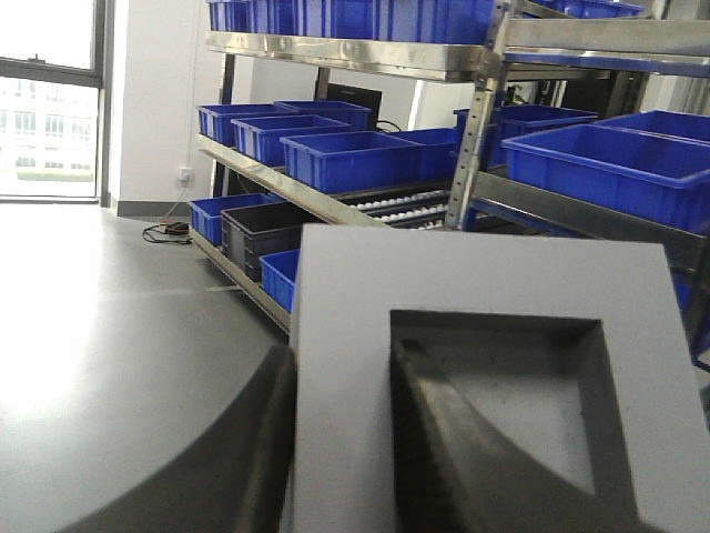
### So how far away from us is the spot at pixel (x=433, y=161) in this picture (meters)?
I'd estimate 2.22 m.

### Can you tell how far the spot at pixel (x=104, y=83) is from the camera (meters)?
The camera is 3.88 m from the spot at pixel (x=104, y=83).

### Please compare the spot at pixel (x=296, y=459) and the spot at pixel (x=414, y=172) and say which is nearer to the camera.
The spot at pixel (x=296, y=459), by the look of it.

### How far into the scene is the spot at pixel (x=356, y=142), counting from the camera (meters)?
Estimated at 2.32 m.

